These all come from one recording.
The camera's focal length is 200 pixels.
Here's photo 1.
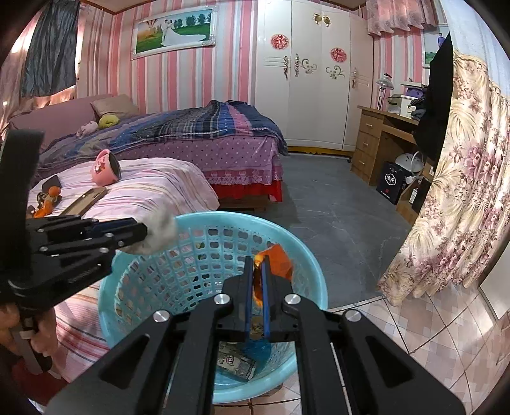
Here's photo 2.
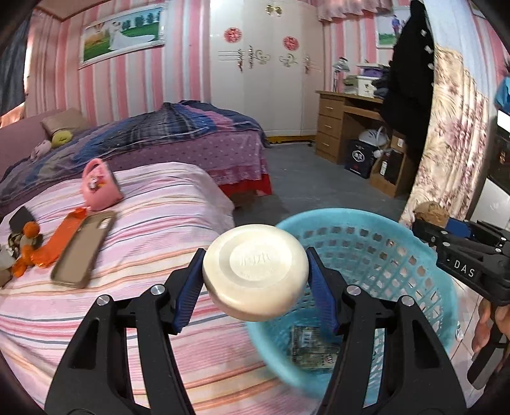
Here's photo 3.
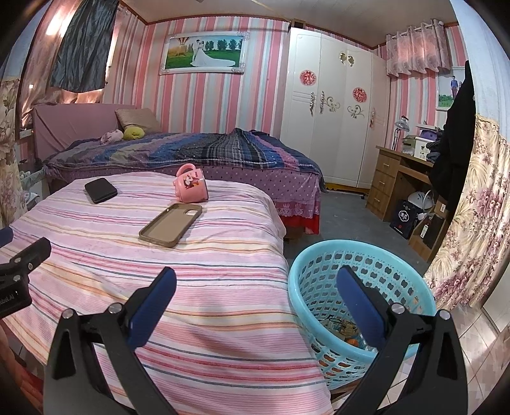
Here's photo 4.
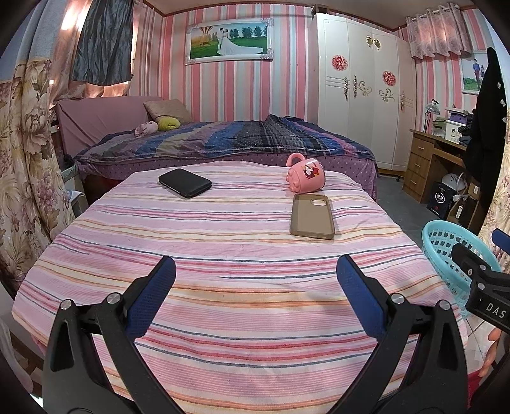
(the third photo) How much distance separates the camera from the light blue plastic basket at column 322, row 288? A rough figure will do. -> 36 cm
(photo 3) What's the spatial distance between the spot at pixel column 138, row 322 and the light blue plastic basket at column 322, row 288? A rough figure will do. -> 37 cm
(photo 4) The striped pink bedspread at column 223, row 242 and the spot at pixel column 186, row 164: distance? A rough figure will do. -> 83 cm
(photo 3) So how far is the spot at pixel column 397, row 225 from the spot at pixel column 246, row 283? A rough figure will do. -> 191 cm
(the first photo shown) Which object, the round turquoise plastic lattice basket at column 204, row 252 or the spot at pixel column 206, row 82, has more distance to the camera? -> The spot at pixel column 206, row 82
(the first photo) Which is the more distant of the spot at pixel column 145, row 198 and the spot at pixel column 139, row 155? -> The spot at pixel column 139, row 155
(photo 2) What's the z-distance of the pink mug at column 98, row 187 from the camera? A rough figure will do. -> 25 cm
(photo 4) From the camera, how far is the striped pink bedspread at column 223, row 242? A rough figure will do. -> 29 cm
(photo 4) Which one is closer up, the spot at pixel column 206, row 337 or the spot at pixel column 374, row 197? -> The spot at pixel column 206, row 337
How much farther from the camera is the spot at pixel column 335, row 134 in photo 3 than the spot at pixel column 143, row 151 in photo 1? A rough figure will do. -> 137 cm
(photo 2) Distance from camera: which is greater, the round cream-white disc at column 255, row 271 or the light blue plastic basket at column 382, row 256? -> The light blue plastic basket
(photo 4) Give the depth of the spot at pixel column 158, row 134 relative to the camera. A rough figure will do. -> 141 cm
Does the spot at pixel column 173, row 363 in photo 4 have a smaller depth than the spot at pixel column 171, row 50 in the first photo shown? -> Yes
